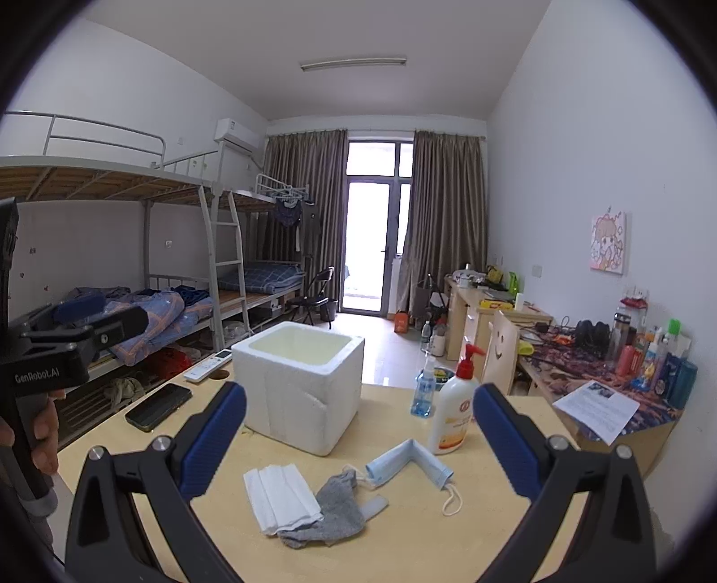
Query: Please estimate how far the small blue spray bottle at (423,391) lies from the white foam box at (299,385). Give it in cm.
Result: Best guess: 26.3 cm.
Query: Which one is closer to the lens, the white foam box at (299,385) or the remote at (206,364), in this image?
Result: The white foam box is closer to the camera.
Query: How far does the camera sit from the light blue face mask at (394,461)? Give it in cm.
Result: It's 35.9 cm away.
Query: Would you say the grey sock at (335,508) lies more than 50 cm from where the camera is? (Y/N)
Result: N
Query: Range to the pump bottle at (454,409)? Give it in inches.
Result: I'd say 15.1 in.
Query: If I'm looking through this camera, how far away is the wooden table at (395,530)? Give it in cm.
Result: Roughly 26.0 cm.
